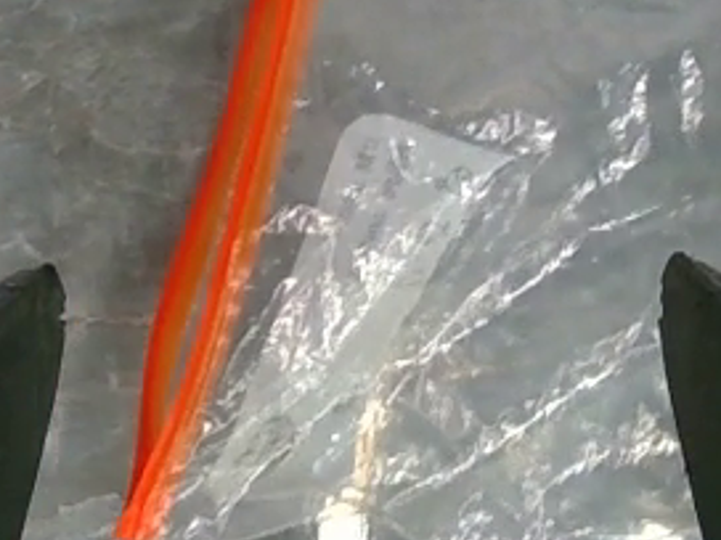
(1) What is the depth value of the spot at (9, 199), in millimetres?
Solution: It's roughly 330 millimetres from the lens.
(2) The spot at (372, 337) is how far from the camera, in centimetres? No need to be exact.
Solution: That's 37 centimetres.
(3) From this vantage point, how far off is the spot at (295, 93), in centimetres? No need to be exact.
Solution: 35 centimetres from the camera.
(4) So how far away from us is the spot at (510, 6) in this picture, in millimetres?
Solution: It's roughly 374 millimetres from the lens.
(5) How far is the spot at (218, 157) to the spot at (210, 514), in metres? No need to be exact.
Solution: Estimated: 0.12 metres.
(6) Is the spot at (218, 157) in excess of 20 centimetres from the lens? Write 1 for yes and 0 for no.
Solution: 1
